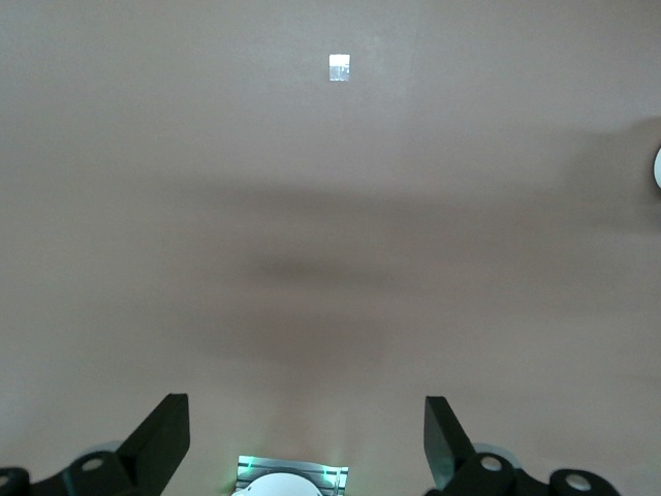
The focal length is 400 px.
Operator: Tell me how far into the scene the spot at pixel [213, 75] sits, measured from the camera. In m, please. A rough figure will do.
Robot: approximately 0.50m
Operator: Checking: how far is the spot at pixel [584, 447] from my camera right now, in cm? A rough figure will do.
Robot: approximately 70cm
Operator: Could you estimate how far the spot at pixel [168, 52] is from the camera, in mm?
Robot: approximately 492mm
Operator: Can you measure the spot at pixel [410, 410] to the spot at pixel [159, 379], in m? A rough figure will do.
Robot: approximately 0.42m
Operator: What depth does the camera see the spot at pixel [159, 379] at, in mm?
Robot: approximately 659mm
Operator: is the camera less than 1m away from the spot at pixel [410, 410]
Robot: yes
